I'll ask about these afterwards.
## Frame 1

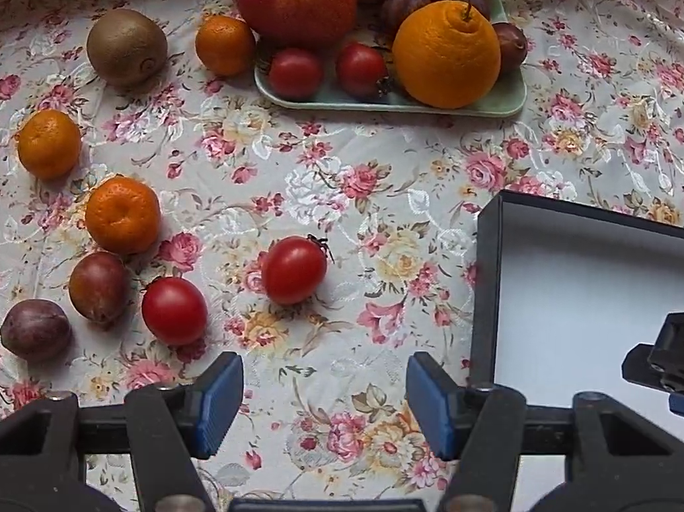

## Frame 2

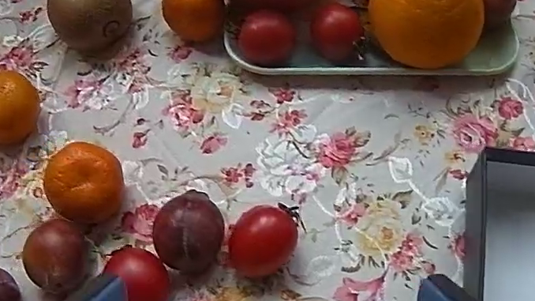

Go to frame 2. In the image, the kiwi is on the left.
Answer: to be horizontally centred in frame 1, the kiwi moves right.
